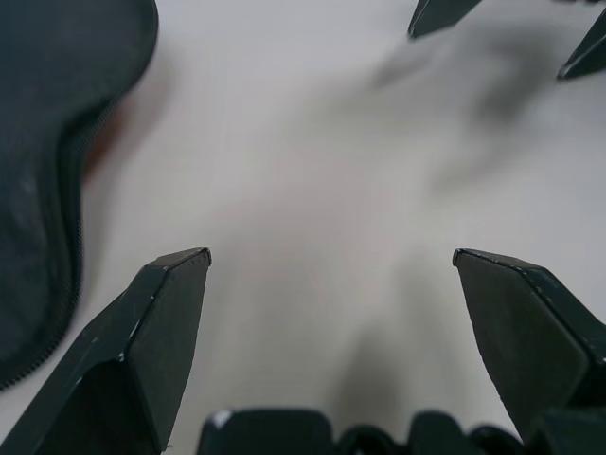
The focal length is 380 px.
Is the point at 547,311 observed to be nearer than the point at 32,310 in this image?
Yes

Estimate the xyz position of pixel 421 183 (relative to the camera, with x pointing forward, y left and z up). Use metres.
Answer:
(0.172, -0.054, 0.021)

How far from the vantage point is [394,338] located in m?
0.128

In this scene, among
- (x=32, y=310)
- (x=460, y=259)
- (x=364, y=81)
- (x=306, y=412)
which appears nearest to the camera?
(x=306, y=412)

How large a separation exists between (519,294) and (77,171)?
166mm

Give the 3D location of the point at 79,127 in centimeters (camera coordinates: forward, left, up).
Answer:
(16.1, 9.9, 4.4)

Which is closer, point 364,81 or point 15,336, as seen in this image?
point 15,336

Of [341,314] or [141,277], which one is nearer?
[141,277]

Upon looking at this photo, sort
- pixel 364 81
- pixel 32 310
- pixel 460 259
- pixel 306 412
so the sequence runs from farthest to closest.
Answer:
pixel 364 81 > pixel 32 310 > pixel 460 259 > pixel 306 412

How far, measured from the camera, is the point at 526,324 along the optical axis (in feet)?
0.233

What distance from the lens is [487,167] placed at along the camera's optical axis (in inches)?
6.83

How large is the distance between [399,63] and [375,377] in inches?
7.27

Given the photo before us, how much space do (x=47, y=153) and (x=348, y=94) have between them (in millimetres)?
153

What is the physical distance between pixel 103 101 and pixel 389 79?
15.3 centimetres

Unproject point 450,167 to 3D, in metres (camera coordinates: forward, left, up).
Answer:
(0.176, -0.069, 0.029)

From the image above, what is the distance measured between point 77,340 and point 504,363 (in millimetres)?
83

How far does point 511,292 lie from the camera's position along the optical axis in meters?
0.077

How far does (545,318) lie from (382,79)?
0.185 m

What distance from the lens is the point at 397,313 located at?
0.132 metres

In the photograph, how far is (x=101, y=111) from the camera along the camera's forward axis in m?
0.168

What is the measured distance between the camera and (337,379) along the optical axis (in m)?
0.124

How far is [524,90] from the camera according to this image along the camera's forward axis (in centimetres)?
19.9

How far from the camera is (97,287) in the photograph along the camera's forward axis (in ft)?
0.506
